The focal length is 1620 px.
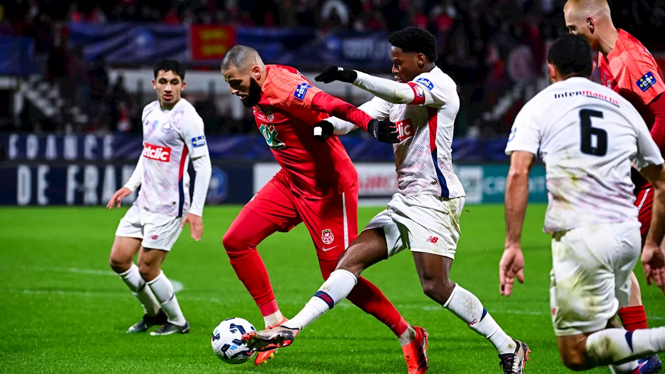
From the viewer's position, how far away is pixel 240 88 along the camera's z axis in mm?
11586

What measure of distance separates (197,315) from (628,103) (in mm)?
8521

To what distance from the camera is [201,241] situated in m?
28.1

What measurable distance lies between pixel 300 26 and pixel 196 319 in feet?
100

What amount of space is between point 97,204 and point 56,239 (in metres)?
8.69

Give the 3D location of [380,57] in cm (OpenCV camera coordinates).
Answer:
(132, -360, 4506)

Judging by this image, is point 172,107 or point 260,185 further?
point 260,185

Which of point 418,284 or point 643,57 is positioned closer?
point 643,57

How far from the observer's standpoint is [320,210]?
11937 mm

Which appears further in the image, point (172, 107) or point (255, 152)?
point (255, 152)

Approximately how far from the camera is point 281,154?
12.1 meters

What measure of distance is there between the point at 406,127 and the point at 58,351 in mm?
3505

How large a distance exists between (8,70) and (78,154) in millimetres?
3924

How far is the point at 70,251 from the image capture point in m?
25.6

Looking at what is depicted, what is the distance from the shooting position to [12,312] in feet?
52.5

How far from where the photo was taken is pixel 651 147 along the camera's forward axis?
8.36 metres

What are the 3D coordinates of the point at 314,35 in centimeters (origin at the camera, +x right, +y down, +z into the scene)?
(-49, -411, 4406)

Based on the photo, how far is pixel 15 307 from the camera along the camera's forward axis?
54.5ft

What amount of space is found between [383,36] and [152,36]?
690 cm

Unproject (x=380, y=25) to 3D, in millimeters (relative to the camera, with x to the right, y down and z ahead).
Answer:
(1412, -4738, 47656)

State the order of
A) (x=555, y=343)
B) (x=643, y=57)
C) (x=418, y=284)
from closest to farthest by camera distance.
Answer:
(x=643, y=57), (x=555, y=343), (x=418, y=284)

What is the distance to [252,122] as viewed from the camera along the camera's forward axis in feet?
132

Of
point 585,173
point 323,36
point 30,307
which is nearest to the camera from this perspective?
point 585,173
